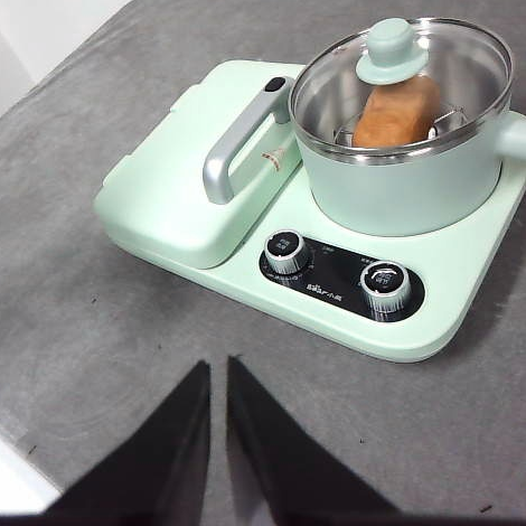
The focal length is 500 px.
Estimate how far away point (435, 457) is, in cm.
34.6
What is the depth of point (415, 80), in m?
0.378
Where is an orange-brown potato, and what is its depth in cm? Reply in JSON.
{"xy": [400, 114], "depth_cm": 37.1}
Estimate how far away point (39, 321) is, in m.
0.553
